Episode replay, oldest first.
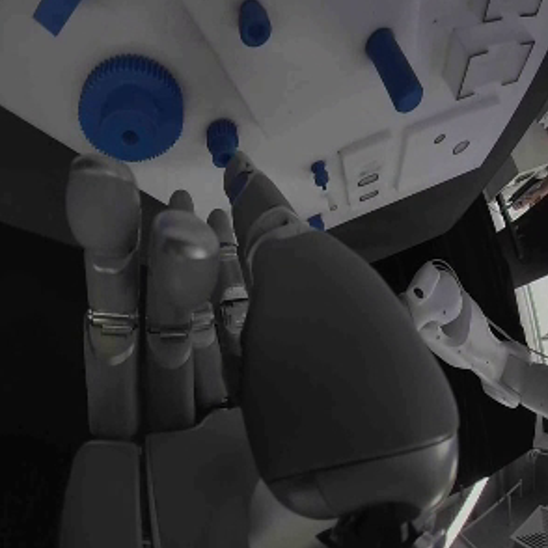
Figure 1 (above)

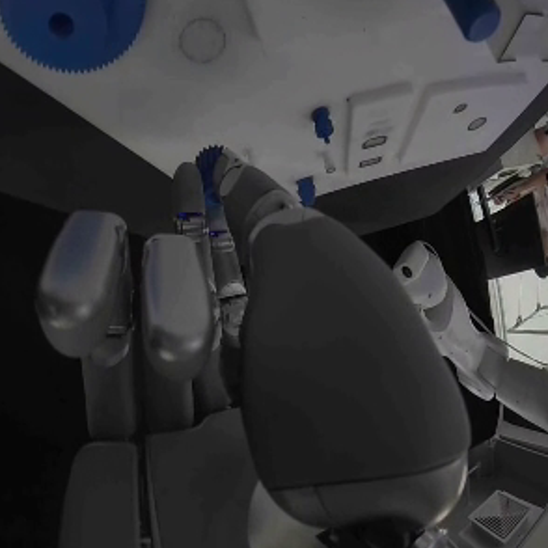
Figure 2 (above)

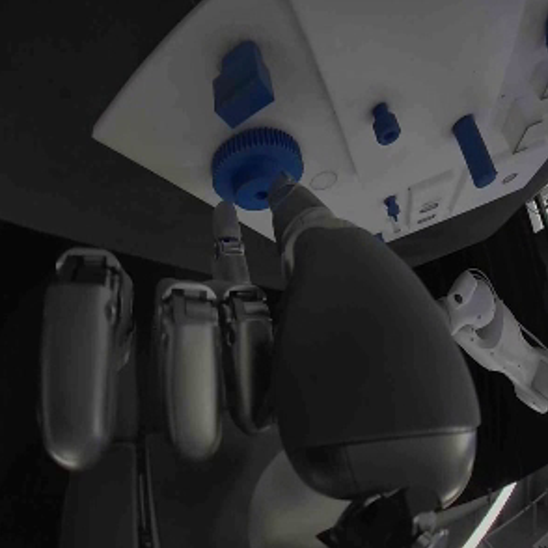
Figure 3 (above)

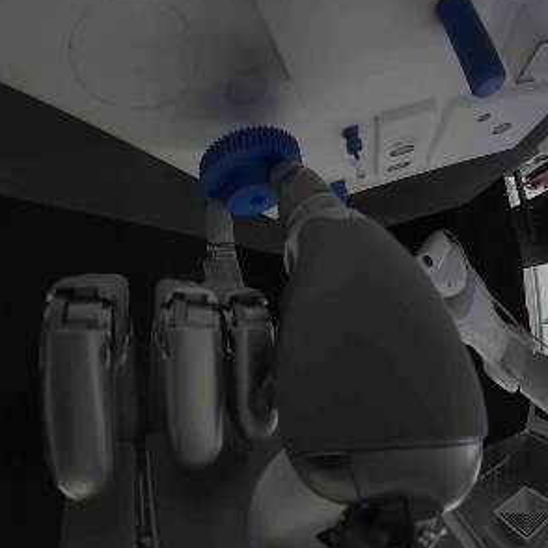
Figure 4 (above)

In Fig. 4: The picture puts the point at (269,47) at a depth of four inches.
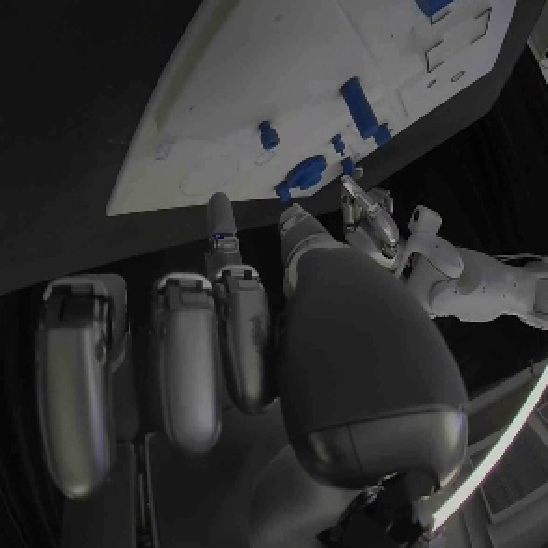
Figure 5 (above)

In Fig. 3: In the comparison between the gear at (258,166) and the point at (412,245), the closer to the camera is the gear at (258,166).
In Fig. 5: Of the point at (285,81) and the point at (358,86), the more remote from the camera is the point at (358,86).
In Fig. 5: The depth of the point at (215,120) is six inches.
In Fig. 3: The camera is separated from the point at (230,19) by three inches.
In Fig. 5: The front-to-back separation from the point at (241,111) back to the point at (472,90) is six inches.
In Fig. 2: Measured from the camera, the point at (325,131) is seven inches away.
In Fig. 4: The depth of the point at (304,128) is seven inches.
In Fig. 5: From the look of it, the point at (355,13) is five inches from the camera.
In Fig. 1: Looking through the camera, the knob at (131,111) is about four inches away.
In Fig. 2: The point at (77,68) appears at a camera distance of three inches.
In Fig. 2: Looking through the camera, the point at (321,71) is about five inches away.
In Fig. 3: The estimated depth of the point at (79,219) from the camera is seven inches.
